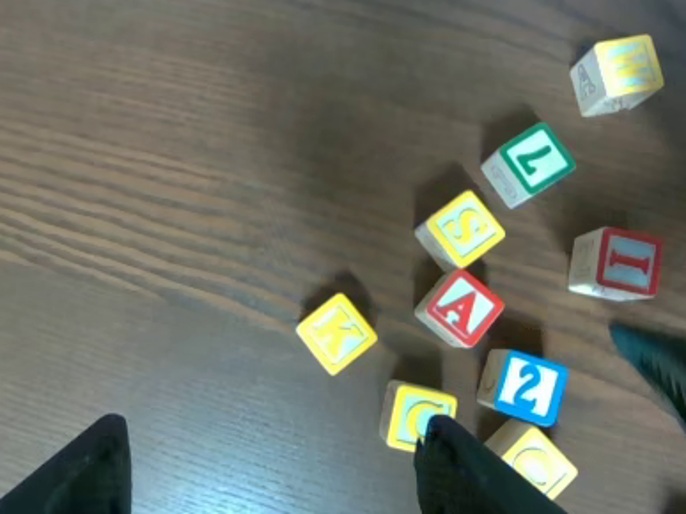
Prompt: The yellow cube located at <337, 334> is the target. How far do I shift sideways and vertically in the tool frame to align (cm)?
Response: 3.5 centimetres right, 9.3 centimetres down

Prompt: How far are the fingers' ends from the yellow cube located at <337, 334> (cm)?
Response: Approximately 19.4 centimetres

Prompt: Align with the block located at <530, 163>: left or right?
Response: Right

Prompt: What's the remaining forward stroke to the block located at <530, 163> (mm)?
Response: Approximately 212 millimetres

